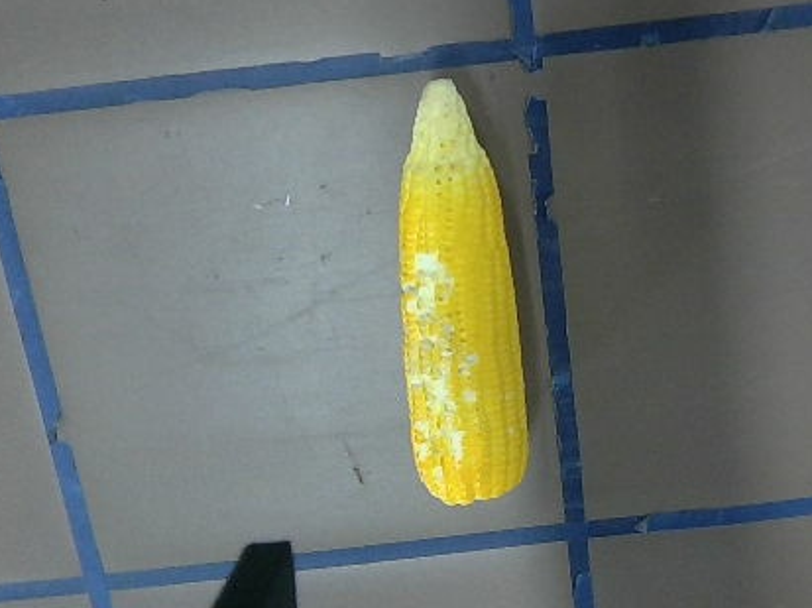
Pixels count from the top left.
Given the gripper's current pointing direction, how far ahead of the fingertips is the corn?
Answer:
Counting only the direction the gripper points, the corn is ahead of the jaw tips by 223 millimetres.
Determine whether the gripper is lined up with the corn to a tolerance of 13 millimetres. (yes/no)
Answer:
No
